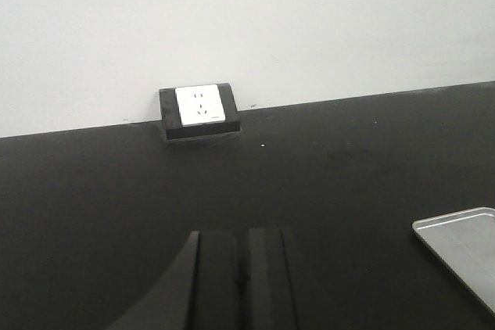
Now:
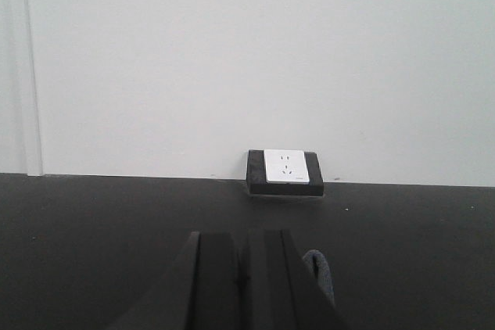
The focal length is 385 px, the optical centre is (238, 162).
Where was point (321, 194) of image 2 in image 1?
[237, 129]
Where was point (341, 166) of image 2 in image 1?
[256, 94]
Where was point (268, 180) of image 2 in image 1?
[184, 124]
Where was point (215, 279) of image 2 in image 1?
on the gripper
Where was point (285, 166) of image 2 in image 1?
[200, 106]
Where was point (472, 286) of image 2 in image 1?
[368, 219]
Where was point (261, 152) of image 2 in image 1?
[173, 91]
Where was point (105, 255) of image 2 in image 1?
[22, 251]
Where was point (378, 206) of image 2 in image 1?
[291, 135]
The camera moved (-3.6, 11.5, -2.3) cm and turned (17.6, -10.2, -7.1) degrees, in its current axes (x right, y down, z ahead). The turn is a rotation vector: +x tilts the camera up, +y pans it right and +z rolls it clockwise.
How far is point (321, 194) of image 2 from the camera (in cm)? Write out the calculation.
In image 1: (237, 129)
Lens distortion: small
With the camera's turn undone = (237, 129) rotated by (-17.6, 10.2, 7.1) degrees = (304, 254)
Shift in y = 254 − 194 = 60 px
Pixels from centre = 254 − 162 = 92 px
Depth = (focal length × move down − pixels from centre × move ahead) ÷ shift = (385 × 11.5 − 92 × (-2.3)) ÷ 60 = (4427.5 − (-211.6)) ÷ 60 = 4639.1 ÷ 60 = 77.3 cm
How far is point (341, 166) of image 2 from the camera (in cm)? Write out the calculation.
In image 1: (256, 94)
Lens distortion: small
With the camera's turn undone = (256, 94) rotated by (-17.6, 10.2, 7.1) degrees = (327, 220)
Shift in y = 220 − 166 = 54 px
Pixels from centre = 220 − 162 = 58 px
Depth = (focal length × move down − pixels from centre × move ahead) ÷ shift = (385 × 11.5 − 58 × (-2.3)) ÷ 54 = (4427.5 − (-133.4)) ÷ 54 = 4560.9 ÷ 54 = 84.5 cm
